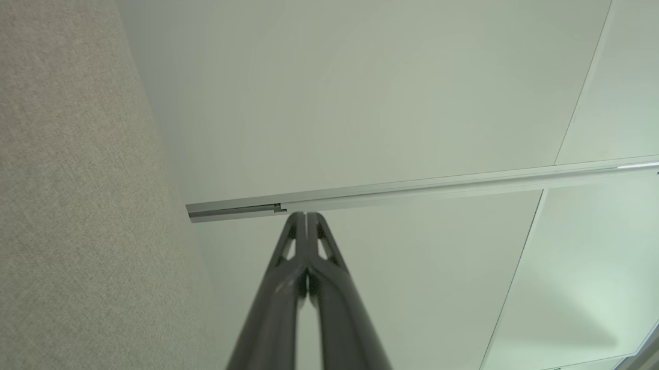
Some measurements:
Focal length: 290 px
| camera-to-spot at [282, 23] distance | 578 millimetres |
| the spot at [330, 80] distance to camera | 644 millimetres |
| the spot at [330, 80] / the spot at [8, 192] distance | 575 millimetres |
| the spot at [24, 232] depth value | 156 millimetres |
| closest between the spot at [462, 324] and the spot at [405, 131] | the spot at [405, 131] |
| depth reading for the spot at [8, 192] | 149 millimetres |
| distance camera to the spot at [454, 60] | 655 millimetres |
